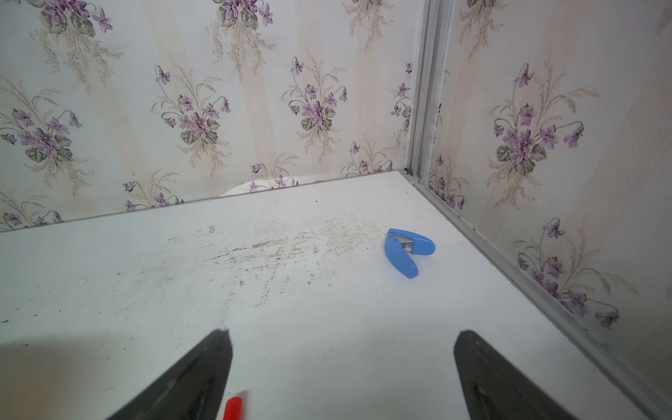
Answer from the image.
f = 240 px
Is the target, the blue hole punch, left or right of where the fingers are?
Right.

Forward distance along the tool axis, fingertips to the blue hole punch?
About 190 mm.

